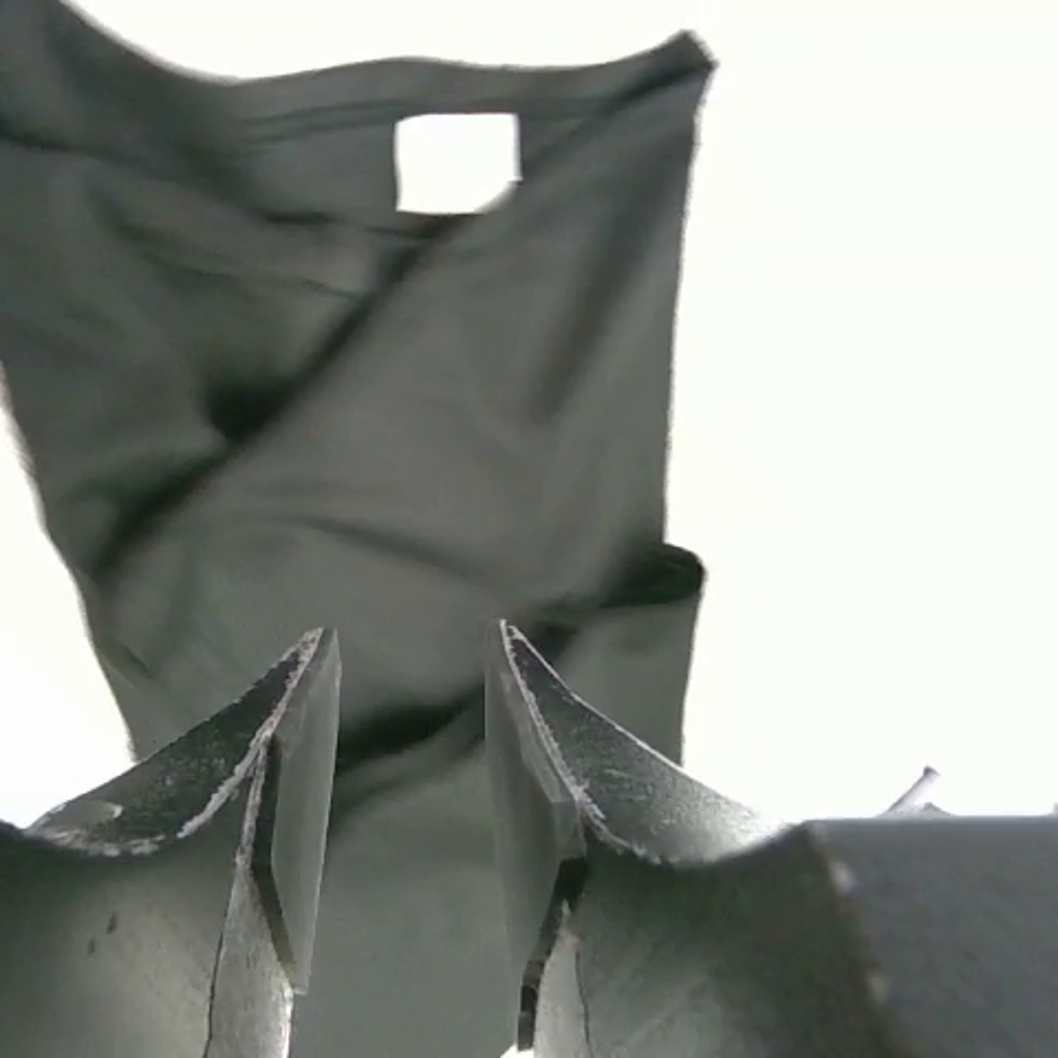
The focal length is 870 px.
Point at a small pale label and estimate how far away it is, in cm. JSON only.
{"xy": [459, 159], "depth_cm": 23.5}
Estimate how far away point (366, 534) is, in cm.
25.5
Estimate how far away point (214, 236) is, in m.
0.199
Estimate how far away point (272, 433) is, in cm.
22.3
